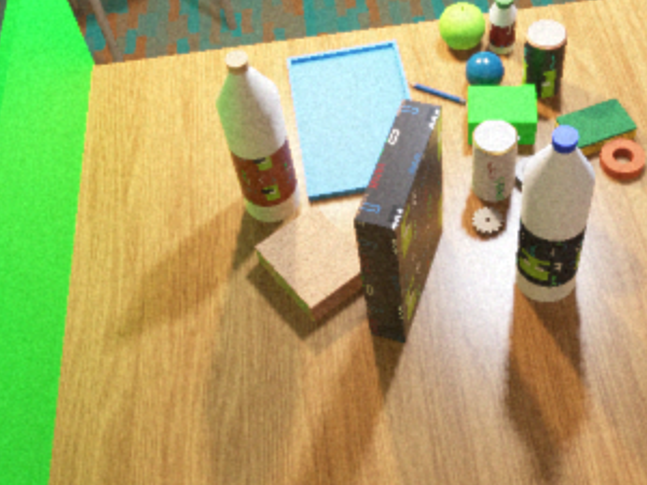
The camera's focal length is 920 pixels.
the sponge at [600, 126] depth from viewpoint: 5 feet.
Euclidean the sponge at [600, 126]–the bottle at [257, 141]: 2 feet.
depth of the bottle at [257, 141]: 4 feet.
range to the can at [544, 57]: 5 feet.
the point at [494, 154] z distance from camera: 4 feet.
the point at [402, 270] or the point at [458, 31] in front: The point at [402, 270].
